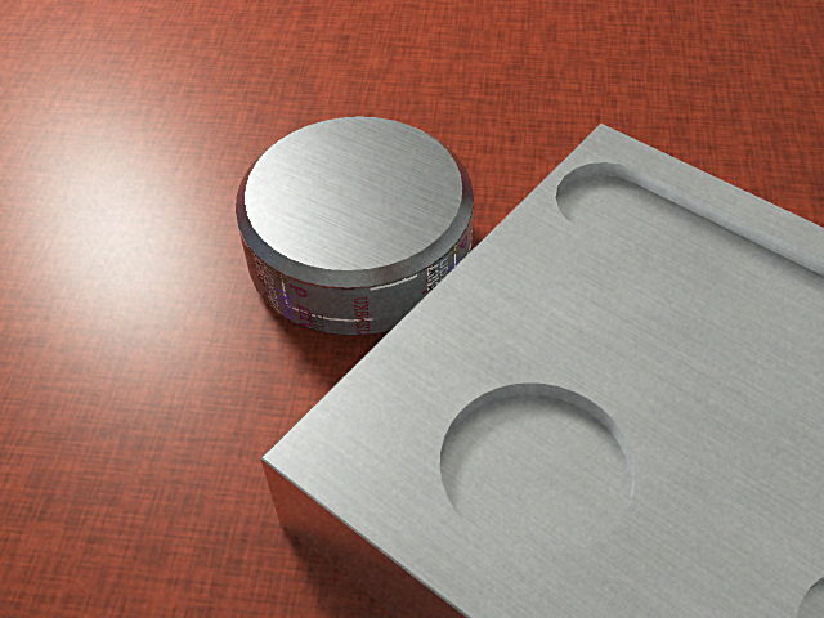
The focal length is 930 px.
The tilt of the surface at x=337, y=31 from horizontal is 0 degrees.
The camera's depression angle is 52 degrees.
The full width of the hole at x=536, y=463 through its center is 2.1 inches.
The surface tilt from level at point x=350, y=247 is 0 degrees.
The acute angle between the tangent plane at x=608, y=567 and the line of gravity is 90 degrees.
